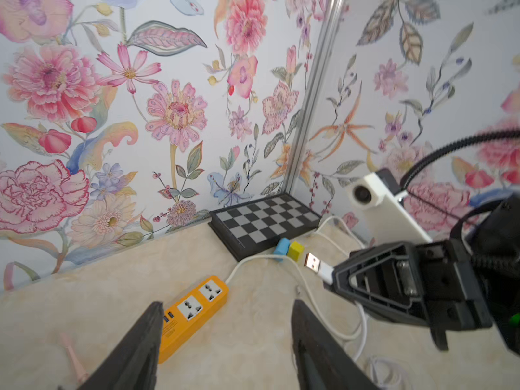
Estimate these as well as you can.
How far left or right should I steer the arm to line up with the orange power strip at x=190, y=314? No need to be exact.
6 cm left
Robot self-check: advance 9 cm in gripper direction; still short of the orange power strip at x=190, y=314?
yep
